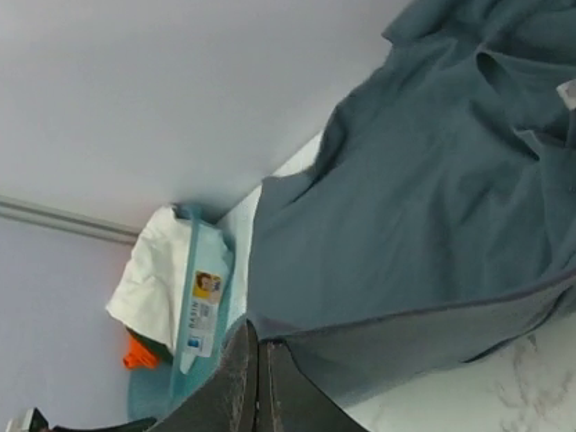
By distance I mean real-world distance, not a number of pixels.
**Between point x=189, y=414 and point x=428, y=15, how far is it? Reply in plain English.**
A string stretched from point x=428, y=15 to point x=189, y=414 would measure 50.1 centimetres.

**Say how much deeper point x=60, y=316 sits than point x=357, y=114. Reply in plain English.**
The extra depth of point x=60, y=316 over point x=357, y=114 is 30.5 centimetres.

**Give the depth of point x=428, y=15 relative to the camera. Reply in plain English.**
From where the picture was taken, point x=428, y=15 is about 51.4 centimetres away.

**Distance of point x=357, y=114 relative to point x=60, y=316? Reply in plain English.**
The distance separating point x=60, y=316 and point x=357, y=114 is roughly 63.4 centimetres.

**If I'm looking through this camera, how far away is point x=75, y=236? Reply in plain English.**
The range from the camera to point x=75, y=236 is 98.5 centimetres.

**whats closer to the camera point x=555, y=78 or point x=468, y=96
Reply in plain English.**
Of point x=555, y=78 and point x=468, y=96, the lower depth value goes to point x=555, y=78.

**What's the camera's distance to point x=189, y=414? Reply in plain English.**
The distance between the camera and point x=189, y=414 comes out to 8.4 centimetres.

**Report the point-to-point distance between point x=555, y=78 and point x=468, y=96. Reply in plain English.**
Point x=555, y=78 and point x=468, y=96 are 8.7 centimetres apart.

